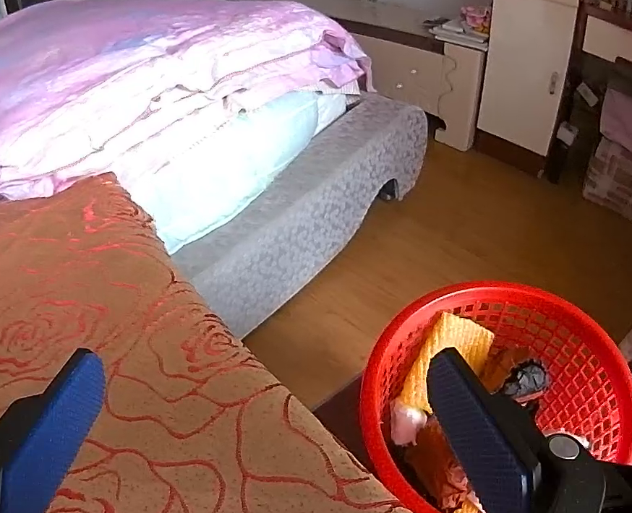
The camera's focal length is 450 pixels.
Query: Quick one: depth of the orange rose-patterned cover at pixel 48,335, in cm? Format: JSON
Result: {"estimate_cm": 23.7}
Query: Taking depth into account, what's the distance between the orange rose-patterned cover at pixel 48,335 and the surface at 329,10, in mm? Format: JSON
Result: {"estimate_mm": 1811}
